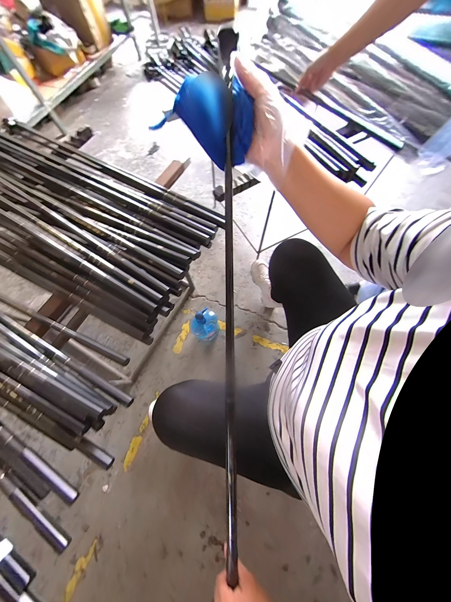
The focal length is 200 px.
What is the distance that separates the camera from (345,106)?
561 millimetres

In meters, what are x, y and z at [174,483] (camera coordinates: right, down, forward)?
(-0.198, 0.706, 0.757)

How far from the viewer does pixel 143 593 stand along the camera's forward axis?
2.130ft

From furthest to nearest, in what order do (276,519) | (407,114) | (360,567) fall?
(276,519) > (407,114) > (360,567)

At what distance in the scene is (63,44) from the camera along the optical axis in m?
1.330

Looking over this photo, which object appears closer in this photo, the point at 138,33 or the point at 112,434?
the point at 112,434

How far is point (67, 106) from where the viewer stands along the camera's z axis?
153.0 centimetres

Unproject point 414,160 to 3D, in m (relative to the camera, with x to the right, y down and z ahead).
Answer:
(0.472, -0.350, 0.489)

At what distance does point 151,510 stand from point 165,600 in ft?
0.766

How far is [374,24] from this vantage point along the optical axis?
411mm

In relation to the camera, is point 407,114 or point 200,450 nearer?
point 200,450

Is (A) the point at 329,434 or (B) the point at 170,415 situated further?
(B) the point at 170,415

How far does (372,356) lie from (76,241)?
575 millimetres

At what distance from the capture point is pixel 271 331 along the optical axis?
915 millimetres

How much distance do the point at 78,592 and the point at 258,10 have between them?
214.7 centimetres

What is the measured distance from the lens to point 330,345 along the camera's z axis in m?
0.251

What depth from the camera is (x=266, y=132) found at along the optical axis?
0.900 ft

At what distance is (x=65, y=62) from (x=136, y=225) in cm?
196.8

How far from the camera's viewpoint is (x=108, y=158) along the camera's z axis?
1338mm

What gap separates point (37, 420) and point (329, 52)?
1.053 metres

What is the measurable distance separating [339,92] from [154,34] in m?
1.843

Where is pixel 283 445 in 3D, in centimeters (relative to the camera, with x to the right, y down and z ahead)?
(9.5, 23.9, 32.5)

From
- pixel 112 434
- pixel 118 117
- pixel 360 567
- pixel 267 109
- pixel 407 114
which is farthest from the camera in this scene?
pixel 118 117
